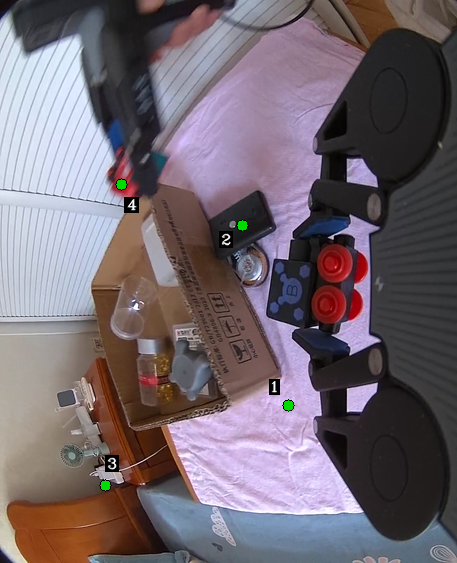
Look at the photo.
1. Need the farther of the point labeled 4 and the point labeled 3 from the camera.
the point labeled 3
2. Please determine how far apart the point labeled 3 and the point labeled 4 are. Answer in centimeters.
about 119.2 cm
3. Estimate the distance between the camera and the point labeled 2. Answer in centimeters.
about 24.9 cm
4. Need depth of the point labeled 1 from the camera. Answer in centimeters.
about 23.2 cm
